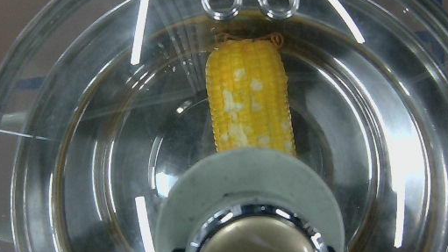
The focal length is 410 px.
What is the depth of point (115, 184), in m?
0.269
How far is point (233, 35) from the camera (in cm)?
23.9
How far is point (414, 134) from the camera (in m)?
0.227
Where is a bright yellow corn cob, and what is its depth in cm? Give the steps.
Location: (245, 74)
Endpoints: (209, 103), (287, 94)
Span in pixels = √((287 - 209)² + (103 - 94)²) = 79 px
Actual span ≈ 4.8 cm
Depth = focal length · actual span / span in pixels = 410 · 4.8 / 79 = 24.9 cm
